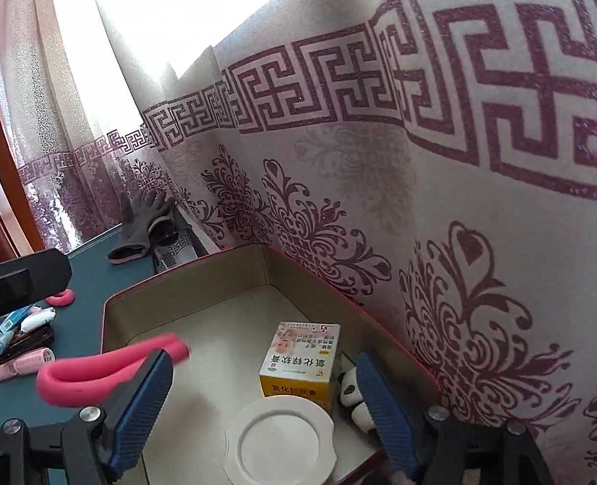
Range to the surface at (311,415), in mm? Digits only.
153
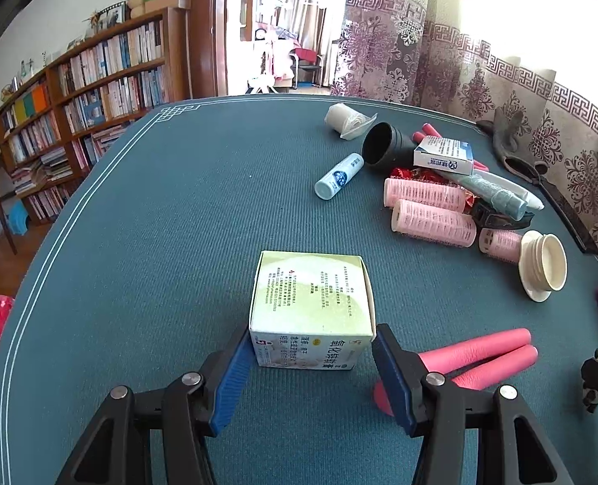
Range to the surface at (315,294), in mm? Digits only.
108
